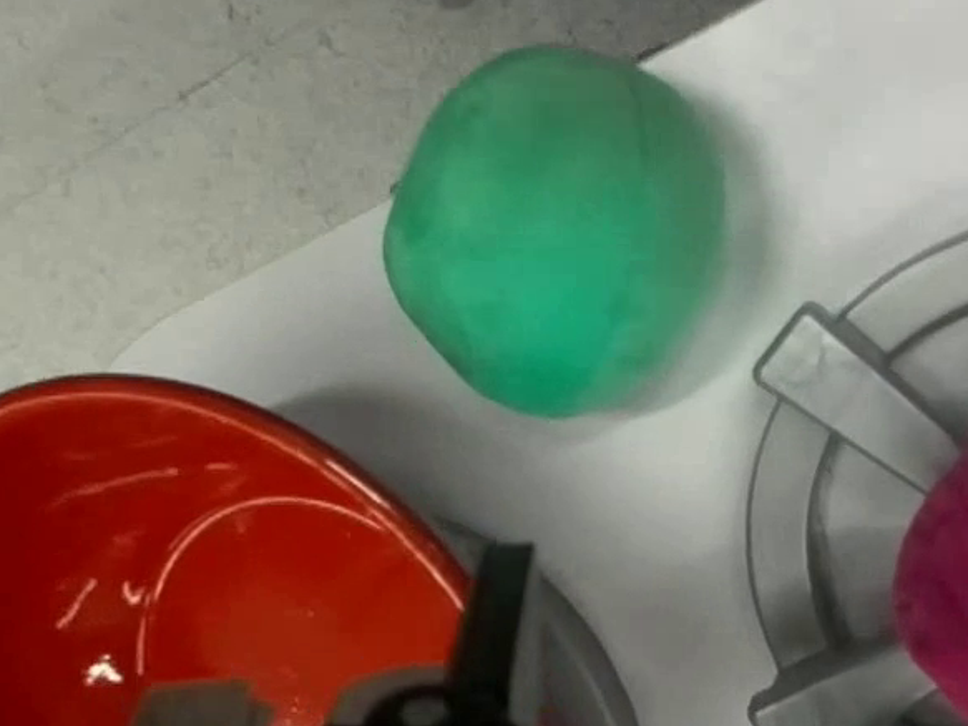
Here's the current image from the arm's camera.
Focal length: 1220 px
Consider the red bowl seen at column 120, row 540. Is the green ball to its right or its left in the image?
Right.

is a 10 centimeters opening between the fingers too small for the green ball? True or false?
False.

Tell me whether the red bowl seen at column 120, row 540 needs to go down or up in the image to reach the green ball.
Up.

